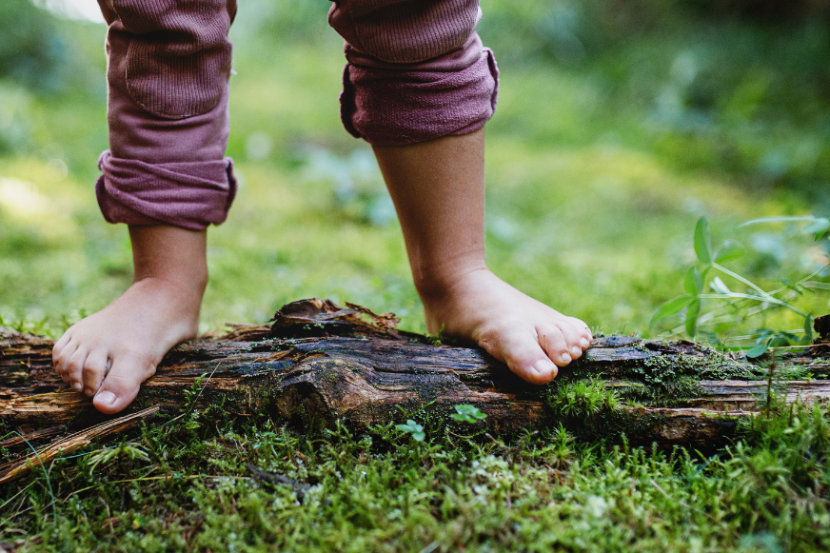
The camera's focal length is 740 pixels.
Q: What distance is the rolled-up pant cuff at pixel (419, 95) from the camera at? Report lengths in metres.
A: approximately 0.44 metres
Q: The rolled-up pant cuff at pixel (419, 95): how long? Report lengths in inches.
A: approximately 4 inches
